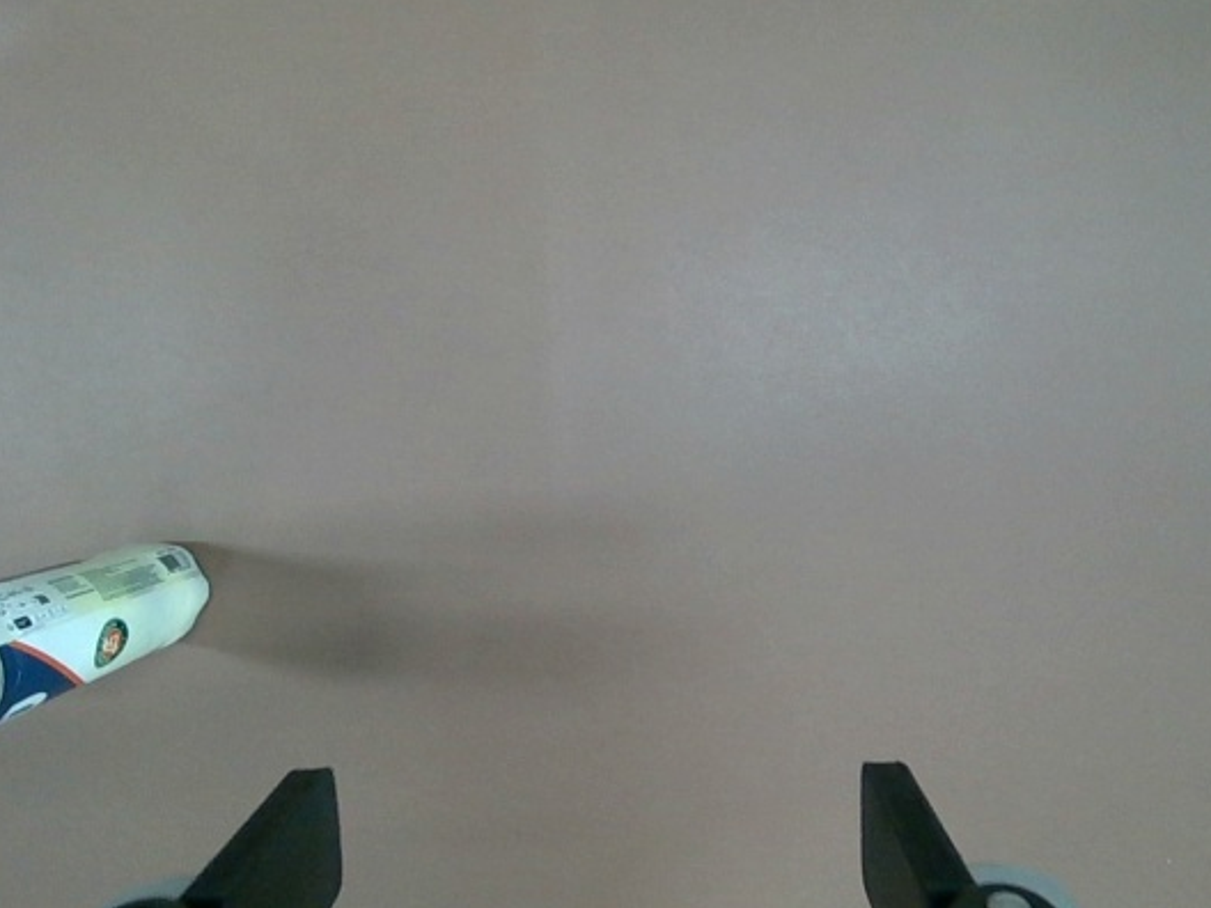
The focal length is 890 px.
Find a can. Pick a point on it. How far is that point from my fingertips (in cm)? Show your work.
Where the fingertips would meet: pixel (600, 780), depth ≈ 16.4 cm
Can: pixel (14, 643), depth ≈ 43.6 cm
Ahead = object depth - fingertip depth = 43.6 - 16.4 = 27.2 cm
Right of the fingertips ≈ -30.9 cm
Down from the fingertips ≈ 3.2 cm
Distance = √(ahead² + right² + down²) = √(27.2² + (-30.9)² + 3.2²) = 41.3 cm
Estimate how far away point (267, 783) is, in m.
0.646
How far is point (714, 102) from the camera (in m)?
0.598
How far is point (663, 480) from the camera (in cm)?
62.0
